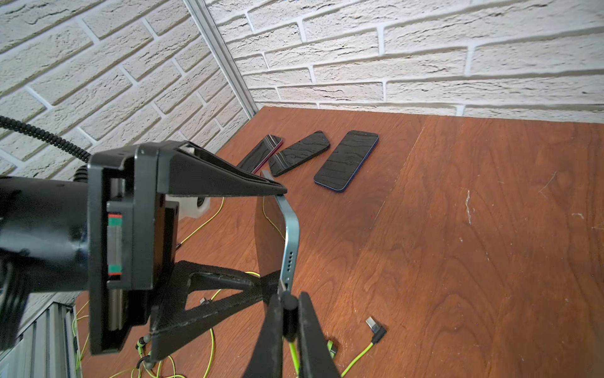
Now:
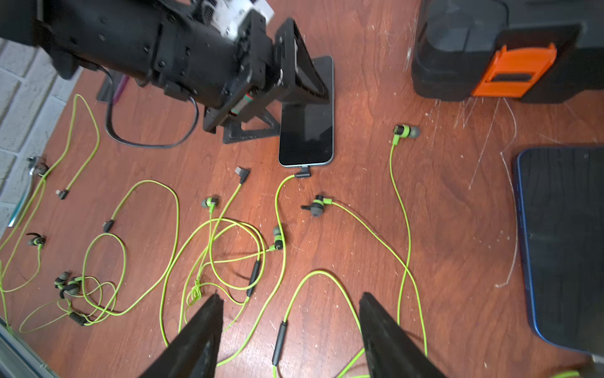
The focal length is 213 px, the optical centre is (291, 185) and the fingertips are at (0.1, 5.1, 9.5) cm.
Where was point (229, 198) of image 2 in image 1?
[354, 355]
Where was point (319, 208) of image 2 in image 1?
out of view
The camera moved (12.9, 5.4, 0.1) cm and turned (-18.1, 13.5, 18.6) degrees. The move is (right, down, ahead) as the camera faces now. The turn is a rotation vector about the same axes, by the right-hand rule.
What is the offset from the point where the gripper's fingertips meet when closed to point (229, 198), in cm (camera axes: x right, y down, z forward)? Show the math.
Same point in image 1: (354, 355)
Lens distortion: small
With the camera's turn undone = (354, 355) rotated by (18.1, -13.5, -18.6) degrees = (328, 245)
Shift in x = 328 − 229 = 99 px
Pixels from centre = 328 − 291 = 37 px
Depth = (focal length × move right − pixels from centre × move ahead) ÷ shift = (213 × 12.9 − 37 × 0.1) ÷ 99 = (2747.7 − 3.7) ÷ 99 = 2744 ÷ 99 = 27.7 cm
Right of the camera ≈ -8.1 cm
Down from the camera ≈ 1.5 cm
Offset = (right, down, depth) − fingertips = (-8.1, 1.5, 27.7) − (0.1, 5.1, 9.5) = (-8.2, -3.6, 18.2) cm
Between the fingers? no
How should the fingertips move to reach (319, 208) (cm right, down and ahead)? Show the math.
Same point in image 1: out of view, so can't triangulate
Depth by eye ≈ 22.8 cm
Right of the camera ≈ 3.0 cm
Down from the camera ≈ 2.2 cm
Offset = (right, down, depth) − fingertips = (3.0, 2.2, 22.8) − (0.1, 5.1, 9.5) = (2.9, -2.9, 13.3) cm
Between the fingers? no
